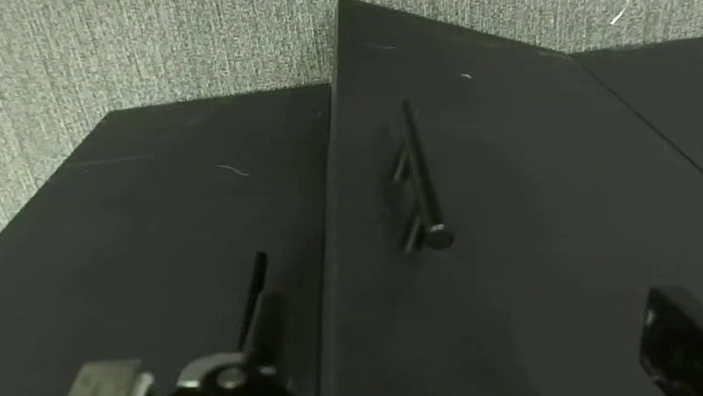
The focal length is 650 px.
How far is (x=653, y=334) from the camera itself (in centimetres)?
15.6

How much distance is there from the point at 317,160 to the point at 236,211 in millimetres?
127

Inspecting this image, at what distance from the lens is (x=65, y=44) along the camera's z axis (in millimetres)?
994

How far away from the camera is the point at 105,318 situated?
0.48 metres

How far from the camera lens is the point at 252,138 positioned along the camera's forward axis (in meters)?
0.80

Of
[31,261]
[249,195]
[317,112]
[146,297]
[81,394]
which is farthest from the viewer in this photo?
[317,112]

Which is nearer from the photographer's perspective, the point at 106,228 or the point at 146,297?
the point at 146,297

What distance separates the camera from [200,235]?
0.58 meters

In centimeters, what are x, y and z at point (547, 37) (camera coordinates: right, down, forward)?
(28.9, -23.5, 98.0)

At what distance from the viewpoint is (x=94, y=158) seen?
79.4 cm

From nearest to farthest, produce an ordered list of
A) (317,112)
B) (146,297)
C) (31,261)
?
1. (146,297)
2. (31,261)
3. (317,112)

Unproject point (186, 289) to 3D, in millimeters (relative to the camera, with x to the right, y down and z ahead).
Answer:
(-129, 72, 507)

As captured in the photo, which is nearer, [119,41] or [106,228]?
[106,228]

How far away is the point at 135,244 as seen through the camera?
23.13 inches

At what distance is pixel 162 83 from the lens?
101.9cm

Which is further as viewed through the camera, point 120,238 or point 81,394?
point 120,238

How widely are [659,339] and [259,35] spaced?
90.1cm

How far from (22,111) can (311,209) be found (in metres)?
0.66

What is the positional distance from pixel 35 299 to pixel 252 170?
0.864 feet

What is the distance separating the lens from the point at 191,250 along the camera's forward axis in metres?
0.56

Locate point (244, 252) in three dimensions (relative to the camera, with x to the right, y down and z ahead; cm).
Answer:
(-9.1, 4.6, 54.8)

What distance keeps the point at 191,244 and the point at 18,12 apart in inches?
24.14

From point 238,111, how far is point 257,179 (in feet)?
0.80
